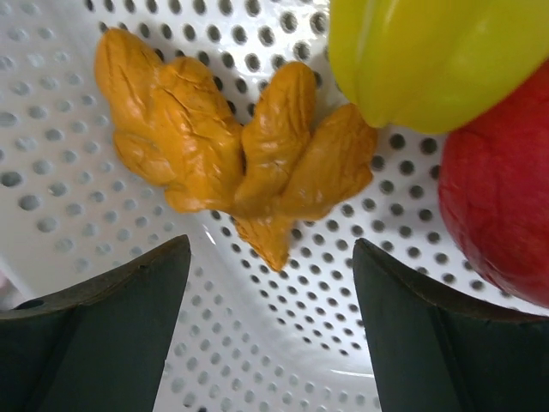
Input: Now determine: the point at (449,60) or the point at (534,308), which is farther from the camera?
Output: The point at (534,308)
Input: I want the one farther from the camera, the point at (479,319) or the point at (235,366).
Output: The point at (235,366)
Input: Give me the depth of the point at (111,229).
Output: 6.5 inches
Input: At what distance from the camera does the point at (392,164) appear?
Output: 5.6 inches
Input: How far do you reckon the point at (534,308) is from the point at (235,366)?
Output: 6.4 inches
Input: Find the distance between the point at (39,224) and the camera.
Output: 5.6 inches
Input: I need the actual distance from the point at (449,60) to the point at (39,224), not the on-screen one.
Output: 6.4 inches
